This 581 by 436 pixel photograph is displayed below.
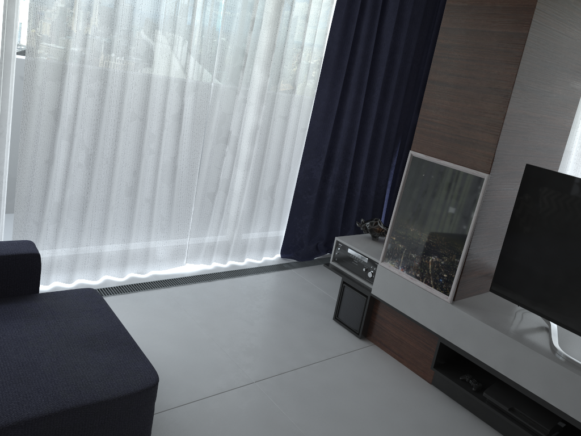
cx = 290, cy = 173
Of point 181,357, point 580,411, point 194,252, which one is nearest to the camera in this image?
point 580,411

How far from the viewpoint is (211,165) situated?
3.50 meters

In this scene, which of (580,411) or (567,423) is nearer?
(580,411)

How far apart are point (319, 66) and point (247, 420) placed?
99.0 inches

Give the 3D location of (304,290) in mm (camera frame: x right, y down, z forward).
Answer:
(105, 848, 3631)

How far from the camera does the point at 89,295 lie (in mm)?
2423

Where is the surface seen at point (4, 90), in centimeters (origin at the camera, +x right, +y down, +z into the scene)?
(-153, -44, 269)

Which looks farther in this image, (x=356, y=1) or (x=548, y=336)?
(x=356, y=1)

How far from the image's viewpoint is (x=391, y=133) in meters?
4.56

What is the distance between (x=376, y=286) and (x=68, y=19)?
2265mm

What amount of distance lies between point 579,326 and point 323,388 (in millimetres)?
1249

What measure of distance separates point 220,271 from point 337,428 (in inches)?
64.3

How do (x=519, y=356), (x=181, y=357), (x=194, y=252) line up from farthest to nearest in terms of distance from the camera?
1. (x=194, y=252)
2. (x=181, y=357)
3. (x=519, y=356)

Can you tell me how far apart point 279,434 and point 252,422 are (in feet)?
0.42

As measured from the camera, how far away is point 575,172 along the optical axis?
3.59 m

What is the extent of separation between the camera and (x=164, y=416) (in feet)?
7.04

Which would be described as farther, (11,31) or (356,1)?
(356,1)

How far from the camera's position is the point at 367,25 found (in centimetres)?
401

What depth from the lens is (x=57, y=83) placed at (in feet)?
8.82

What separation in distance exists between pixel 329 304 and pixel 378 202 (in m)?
1.51

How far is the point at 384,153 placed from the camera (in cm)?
461

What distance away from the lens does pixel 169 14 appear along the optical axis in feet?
9.91

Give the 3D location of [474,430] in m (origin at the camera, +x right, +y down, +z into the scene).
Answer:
(0.90, 1.25, 2.44)
